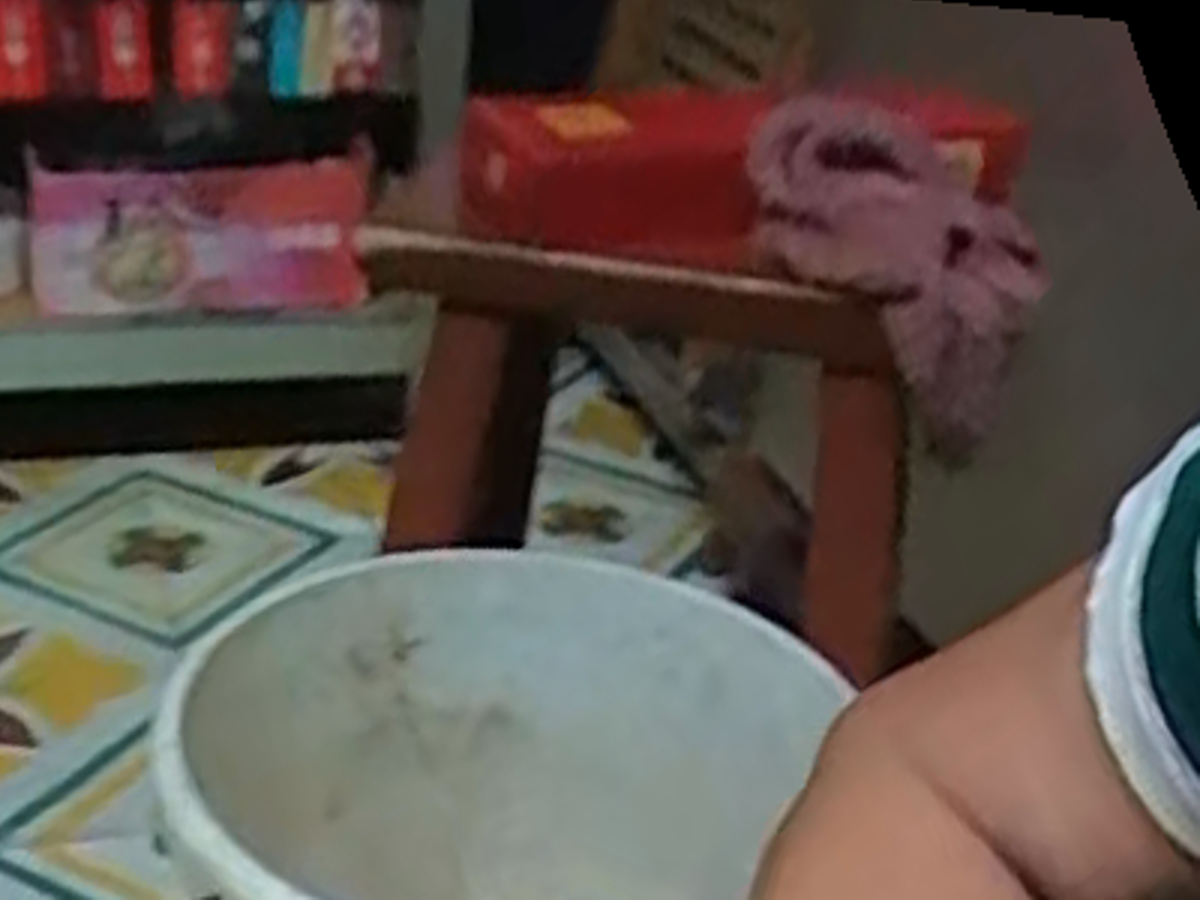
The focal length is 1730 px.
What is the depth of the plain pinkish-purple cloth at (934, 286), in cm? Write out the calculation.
Edge pixels: (753, 132), (1001, 403)
Real span ≈ 16.9 cm
Span in pixels = sqrt((1001 - 753)^2 + (403 - 132)^2) = 367 px
Distance = focal length * real span / span in pixels = 1730 * 16.9 / 367 = 79.7 cm
